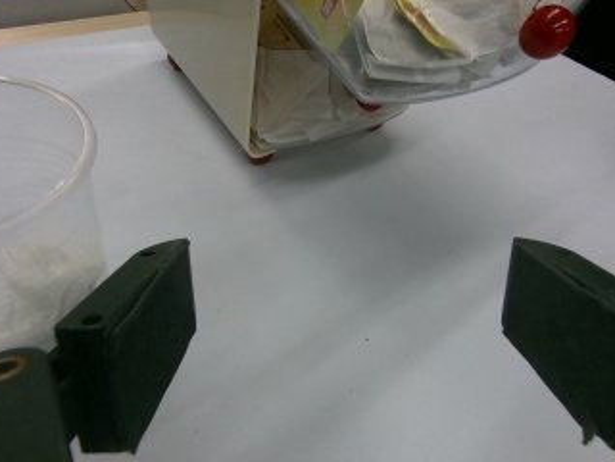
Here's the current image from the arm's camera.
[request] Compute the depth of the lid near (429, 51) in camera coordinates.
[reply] Roughly 0.145 m from the viewpoint.
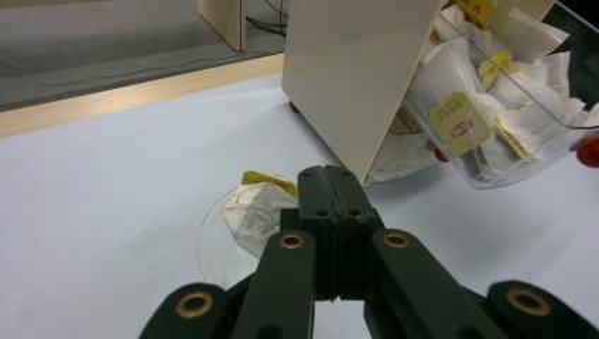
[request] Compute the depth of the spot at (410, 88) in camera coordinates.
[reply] Roughly 0.197 m from the viewpoint.
